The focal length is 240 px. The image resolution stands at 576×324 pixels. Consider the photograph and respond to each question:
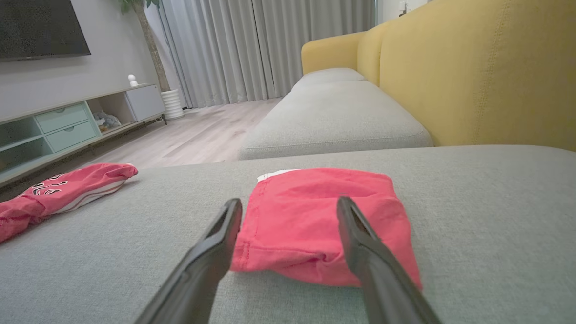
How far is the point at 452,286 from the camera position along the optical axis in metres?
0.181

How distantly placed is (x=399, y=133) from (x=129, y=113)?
2810 mm

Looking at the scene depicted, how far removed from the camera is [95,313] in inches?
7.98

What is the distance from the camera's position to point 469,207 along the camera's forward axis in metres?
0.261

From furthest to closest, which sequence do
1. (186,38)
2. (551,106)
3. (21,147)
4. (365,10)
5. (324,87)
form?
(186,38), (365,10), (21,147), (324,87), (551,106)

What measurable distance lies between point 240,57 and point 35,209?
3785 mm

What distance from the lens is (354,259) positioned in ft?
0.270

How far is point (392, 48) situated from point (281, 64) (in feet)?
8.905

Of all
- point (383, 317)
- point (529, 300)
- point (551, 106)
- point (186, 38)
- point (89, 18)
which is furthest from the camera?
point (186, 38)

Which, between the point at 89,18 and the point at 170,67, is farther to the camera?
the point at 170,67

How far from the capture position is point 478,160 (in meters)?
0.368

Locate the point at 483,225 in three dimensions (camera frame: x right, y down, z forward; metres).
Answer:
(0.198, 0.064, 0.234)

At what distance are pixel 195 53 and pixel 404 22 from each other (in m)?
3.497

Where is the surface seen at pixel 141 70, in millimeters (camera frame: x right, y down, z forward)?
(-1928, -1201, 3219)

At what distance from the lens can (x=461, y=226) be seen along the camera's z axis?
23.6 cm

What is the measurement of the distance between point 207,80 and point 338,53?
219.0cm

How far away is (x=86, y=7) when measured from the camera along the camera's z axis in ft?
8.230

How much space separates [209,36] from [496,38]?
12.875 ft

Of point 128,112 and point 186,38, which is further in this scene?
point 186,38

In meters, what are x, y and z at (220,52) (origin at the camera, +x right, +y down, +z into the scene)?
(-1.021, -1.639, 3.764)

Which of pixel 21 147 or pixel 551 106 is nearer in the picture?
pixel 551 106

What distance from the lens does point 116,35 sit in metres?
2.871

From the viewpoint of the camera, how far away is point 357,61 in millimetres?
2659
